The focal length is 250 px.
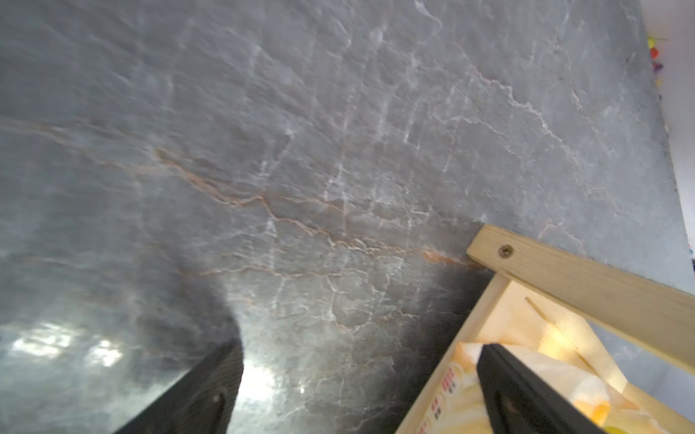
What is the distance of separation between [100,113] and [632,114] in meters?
0.299

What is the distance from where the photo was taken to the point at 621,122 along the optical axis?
0.174 meters

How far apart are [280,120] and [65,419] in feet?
0.368

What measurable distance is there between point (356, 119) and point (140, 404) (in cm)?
12.3

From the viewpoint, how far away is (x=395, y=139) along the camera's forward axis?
105 mm

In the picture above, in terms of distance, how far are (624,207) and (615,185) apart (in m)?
0.034

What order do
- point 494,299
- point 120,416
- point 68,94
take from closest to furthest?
point 68,94, point 120,416, point 494,299

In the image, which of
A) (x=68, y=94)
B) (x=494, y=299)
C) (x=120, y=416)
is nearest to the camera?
(x=68, y=94)

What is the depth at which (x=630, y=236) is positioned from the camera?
230mm

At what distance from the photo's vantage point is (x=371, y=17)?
8.9cm

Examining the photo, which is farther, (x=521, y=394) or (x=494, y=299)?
(x=494, y=299)

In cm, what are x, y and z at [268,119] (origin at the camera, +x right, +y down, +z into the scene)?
(-2.6, -3.0, 8.4)

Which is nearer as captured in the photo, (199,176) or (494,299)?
(199,176)

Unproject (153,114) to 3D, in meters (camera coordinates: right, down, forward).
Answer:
(-0.055, -0.027, 0.073)

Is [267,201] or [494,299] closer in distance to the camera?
[267,201]

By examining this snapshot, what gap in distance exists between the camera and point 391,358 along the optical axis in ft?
0.446

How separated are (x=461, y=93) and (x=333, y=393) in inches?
5.76

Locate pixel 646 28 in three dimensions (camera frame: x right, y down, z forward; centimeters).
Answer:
(20.4, -12.1, 16.4)

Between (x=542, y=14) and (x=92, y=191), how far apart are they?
0.193 meters

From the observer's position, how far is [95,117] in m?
0.068

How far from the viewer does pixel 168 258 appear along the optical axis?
8.3cm

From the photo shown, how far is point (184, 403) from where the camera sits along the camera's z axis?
0.075 m

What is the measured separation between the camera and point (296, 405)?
0.389 feet
